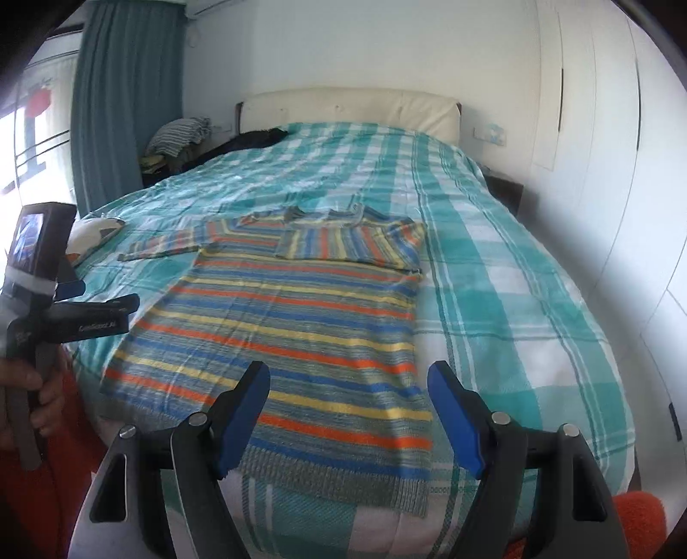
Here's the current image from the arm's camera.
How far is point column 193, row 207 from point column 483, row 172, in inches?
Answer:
62.2 inches
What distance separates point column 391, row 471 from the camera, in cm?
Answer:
17.4 centimetres
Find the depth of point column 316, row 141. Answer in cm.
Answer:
140.3 centimetres
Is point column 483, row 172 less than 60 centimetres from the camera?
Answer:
no
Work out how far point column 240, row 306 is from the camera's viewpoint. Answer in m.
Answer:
0.317 metres
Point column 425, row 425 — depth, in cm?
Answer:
19.9 centimetres
